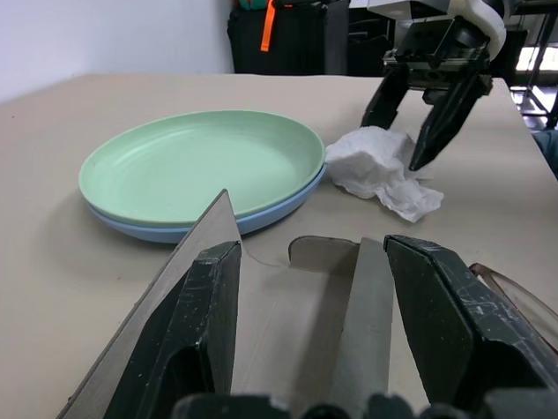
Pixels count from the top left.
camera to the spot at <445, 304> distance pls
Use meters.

0.068

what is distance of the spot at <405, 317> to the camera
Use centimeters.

9.4

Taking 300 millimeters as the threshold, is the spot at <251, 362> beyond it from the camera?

No

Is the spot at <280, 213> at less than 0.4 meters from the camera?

Yes

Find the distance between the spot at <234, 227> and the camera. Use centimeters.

20.9

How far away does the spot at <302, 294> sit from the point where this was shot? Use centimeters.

18.4

